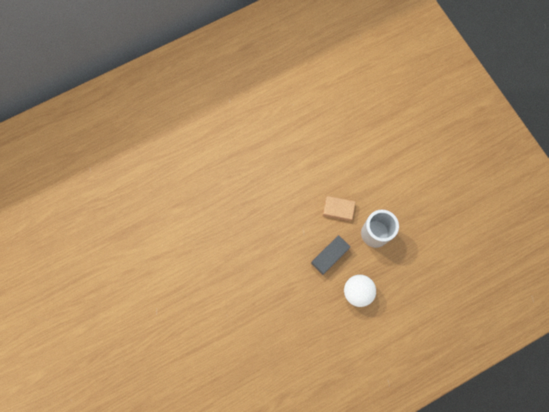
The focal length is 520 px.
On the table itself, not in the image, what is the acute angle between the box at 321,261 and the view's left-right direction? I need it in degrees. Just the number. 44
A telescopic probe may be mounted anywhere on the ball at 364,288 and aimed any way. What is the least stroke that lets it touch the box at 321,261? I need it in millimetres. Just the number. 39
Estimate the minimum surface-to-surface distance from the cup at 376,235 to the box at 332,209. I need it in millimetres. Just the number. 24
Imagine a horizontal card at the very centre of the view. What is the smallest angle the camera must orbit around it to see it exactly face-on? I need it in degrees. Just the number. 14
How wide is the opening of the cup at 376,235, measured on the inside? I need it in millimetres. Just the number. 48
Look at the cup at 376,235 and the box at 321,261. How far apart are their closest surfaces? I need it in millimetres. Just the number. 32
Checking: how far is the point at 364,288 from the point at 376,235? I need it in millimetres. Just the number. 121
